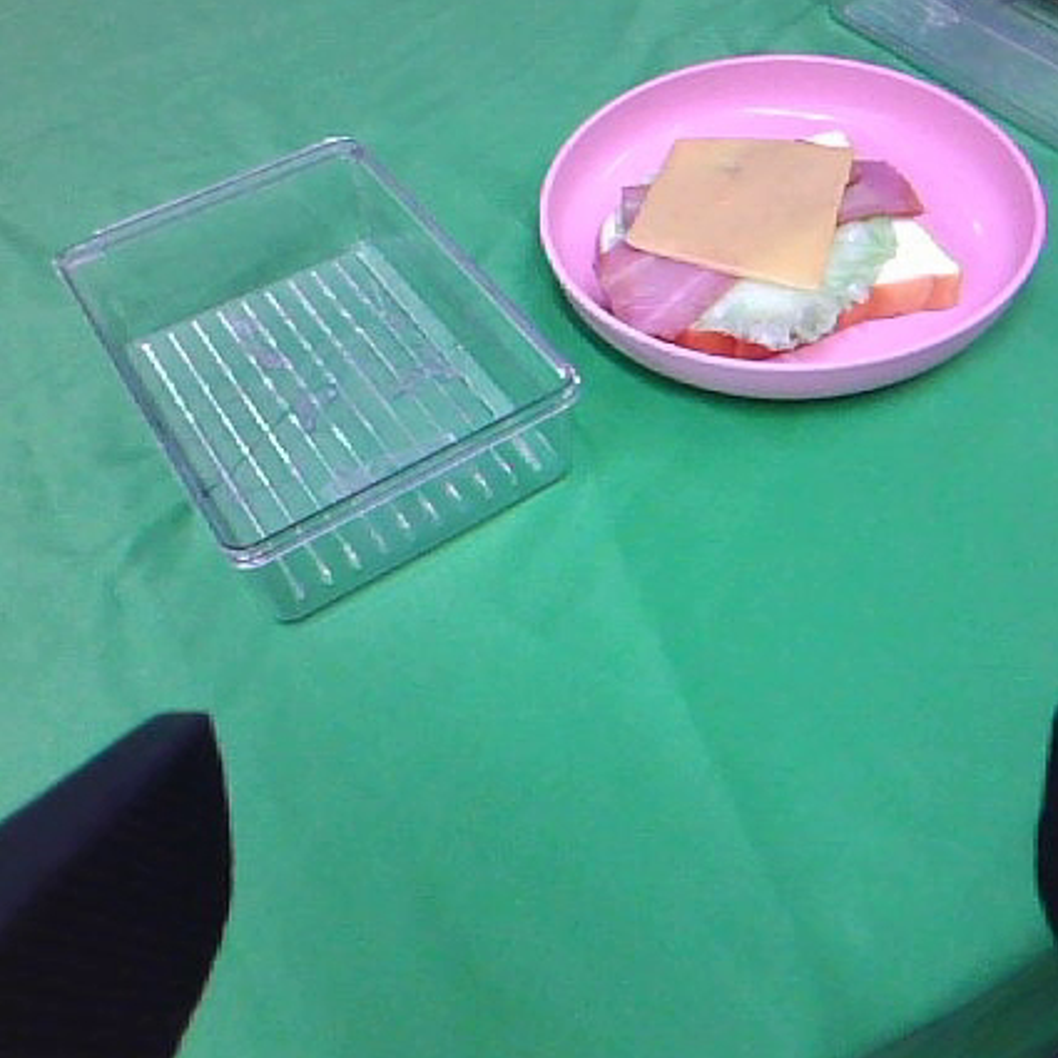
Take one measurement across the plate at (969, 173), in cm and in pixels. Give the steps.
True size ~ 20.7 cm
Opposite edges: (541, 226), (1044, 226)
Apparent size = 1044 - 541 = 503 px
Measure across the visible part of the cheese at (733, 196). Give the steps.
True size ~ 7.9 cm
Opposite edges: (658, 176), (834, 223)
Apparent size = sqrt((834 - 658)**2 + (223 - 176)**2) = 182 px
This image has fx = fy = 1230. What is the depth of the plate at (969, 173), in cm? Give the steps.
Distance from the camera = focal length * true size / apparent size = 1230 * 20.7 / 503 = 50.6 cm
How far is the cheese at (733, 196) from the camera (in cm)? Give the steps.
Distance from the camera = focal length * true size / apparent size = 1230 * 7.9 / 182 = 53.4 cm
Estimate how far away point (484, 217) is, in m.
0.570
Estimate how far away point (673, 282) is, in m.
0.491
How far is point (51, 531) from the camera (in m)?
0.459
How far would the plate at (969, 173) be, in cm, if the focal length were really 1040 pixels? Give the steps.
Distance from the camera = focal length * true size / apparent size = 1040 * 20.7 / 503 = 42.8 cm
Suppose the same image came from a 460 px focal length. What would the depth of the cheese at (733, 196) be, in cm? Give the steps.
Distance from the camera = focal length * true size / apparent size = 460 * 7.9 / 182 = 20.0 cm
